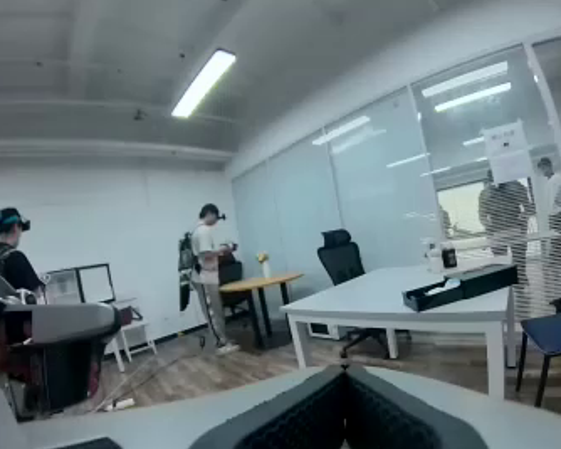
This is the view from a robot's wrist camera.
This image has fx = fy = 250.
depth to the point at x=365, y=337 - 206.0 cm
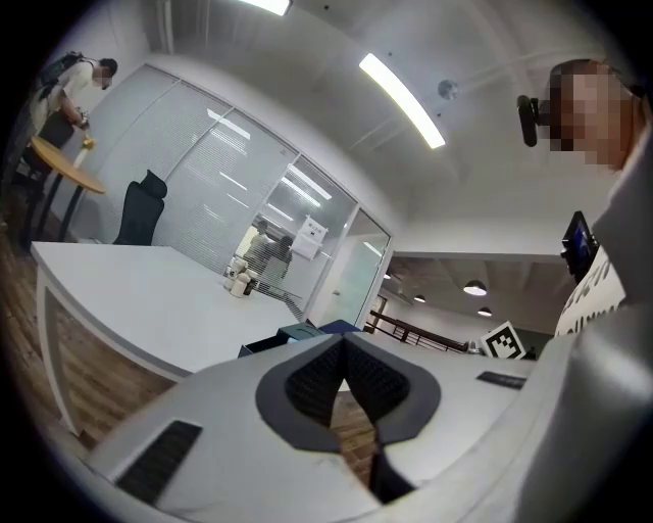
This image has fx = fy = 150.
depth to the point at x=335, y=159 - 200.7 cm
